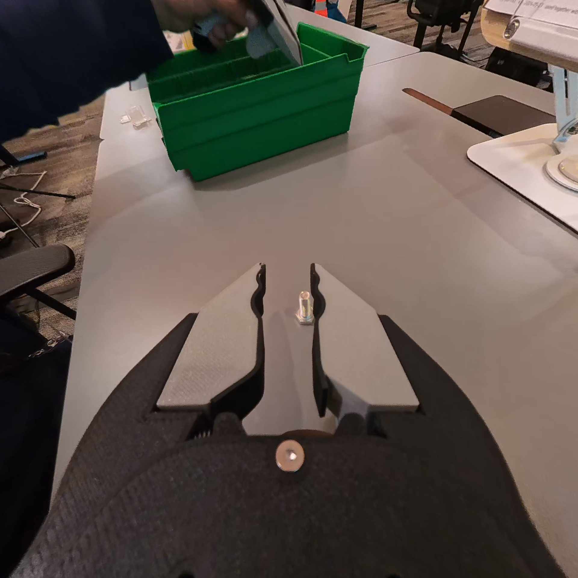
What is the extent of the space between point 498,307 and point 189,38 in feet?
3.012

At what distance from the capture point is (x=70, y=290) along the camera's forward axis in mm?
1285

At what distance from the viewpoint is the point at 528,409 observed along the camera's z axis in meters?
0.169

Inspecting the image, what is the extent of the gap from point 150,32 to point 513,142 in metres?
0.493

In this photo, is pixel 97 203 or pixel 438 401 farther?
pixel 97 203

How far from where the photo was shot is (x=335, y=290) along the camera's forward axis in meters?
0.108

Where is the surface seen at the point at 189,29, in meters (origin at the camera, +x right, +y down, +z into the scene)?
(-0.134, -0.350, 0.327)

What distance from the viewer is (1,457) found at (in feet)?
0.720

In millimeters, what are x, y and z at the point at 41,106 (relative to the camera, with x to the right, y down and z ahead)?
(-294, -217, 288)

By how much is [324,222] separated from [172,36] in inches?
39.47

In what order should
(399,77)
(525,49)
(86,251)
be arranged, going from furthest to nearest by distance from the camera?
(399,77), (86,251), (525,49)

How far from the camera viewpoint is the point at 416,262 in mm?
246

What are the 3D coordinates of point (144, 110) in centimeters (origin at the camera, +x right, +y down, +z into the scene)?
(-32.5, -40.2, 54.7)

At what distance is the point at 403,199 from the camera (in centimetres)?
30.0

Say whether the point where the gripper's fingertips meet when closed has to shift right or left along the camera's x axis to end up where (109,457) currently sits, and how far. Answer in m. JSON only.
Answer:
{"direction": "left", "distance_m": 0.039}

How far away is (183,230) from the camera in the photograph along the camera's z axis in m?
0.309

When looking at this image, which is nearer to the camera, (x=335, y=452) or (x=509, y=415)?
(x=335, y=452)

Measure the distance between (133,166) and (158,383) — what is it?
476mm

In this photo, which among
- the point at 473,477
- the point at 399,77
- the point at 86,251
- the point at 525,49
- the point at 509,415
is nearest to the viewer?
the point at 473,477

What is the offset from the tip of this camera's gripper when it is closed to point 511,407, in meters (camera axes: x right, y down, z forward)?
(0.156, 0.098, 0.018)

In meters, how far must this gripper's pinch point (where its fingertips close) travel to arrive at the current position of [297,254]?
0.119

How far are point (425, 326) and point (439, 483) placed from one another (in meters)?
0.186

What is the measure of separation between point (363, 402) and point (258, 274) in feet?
0.256

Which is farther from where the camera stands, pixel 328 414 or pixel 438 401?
pixel 328 414

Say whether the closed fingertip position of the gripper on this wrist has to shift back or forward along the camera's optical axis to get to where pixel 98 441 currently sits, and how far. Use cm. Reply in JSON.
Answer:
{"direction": "back", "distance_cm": 9.8}

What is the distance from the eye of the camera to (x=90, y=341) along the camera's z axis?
23.4 centimetres

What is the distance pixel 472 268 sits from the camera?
0.236 meters
